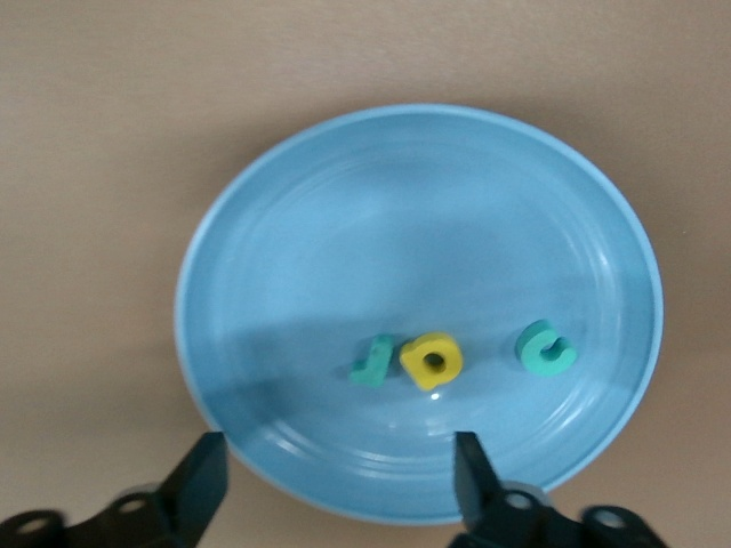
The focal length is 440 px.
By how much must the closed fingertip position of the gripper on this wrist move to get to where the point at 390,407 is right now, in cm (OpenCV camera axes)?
(2.1, 0.0, 5.2)

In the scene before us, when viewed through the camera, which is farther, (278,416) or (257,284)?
(278,416)

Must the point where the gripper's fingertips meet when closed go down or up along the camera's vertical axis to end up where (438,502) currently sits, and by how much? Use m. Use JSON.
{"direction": "down", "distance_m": 0.050}

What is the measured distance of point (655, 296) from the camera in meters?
0.169

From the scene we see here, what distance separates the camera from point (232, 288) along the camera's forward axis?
0.619ft

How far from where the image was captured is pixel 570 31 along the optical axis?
15.6 centimetres

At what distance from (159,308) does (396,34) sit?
156 millimetres

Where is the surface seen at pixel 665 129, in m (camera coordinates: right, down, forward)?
(0.113, -0.057, 0.168)

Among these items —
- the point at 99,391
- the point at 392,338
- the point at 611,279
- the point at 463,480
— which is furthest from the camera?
the point at 99,391

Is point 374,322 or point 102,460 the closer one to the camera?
point 374,322

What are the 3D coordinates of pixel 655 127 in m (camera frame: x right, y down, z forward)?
(0.109, -0.058, 0.168)

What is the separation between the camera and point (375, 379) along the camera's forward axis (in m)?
0.206

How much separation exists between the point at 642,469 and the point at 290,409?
0.189 meters

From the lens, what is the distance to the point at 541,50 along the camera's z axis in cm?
15.9

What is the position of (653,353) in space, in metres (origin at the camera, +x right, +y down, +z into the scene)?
(0.115, 0.030, 0.177)

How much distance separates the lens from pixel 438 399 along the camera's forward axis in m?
0.214

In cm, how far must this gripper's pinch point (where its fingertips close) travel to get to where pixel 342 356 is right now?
5.0

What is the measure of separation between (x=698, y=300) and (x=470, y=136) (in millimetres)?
131

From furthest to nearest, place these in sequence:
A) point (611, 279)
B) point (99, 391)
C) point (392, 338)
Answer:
point (99, 391)
point (392, 338)
point (611, 279)

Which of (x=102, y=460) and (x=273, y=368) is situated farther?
(x=102, y=460)

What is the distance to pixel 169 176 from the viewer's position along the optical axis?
182 millimetres

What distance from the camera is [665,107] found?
165mm

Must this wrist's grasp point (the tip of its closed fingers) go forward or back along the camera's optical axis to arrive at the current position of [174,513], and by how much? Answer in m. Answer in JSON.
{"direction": "back", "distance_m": 0.051}

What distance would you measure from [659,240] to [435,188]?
0.098m

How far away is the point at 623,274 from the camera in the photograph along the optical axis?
0.174 m

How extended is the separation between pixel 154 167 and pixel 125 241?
38 mm

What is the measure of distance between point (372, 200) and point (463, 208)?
3.6 cm
